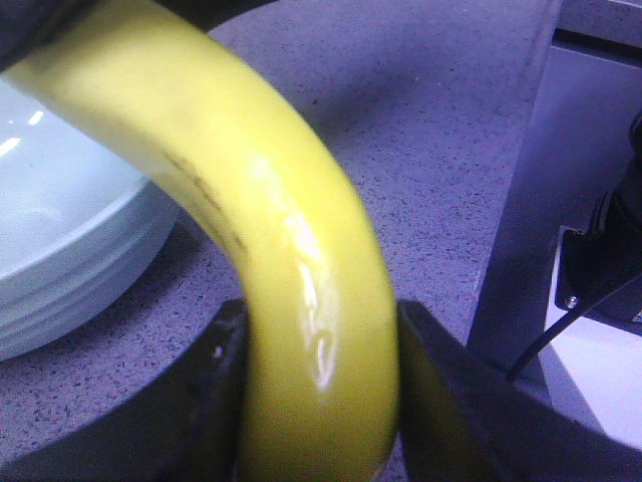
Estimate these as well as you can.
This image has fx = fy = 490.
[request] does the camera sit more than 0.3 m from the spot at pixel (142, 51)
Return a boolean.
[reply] False
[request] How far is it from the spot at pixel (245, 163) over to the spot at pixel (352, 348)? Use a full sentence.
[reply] Measured in 3D, the distance from the spot at pixel (245, 163) to the spot at pixel (352, 348) is 0.043 m.
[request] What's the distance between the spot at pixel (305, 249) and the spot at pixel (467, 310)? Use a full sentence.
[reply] The Euclidean distance from the spot at pixel (305, 249) to the spot at pixel (467, 310) measures 0.180 m.
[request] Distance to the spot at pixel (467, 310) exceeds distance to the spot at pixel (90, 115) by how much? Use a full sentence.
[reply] How much farther the spot at pixel (467, 310) is than the spot at pixel (90, 115) from the camera: 0.138 m.
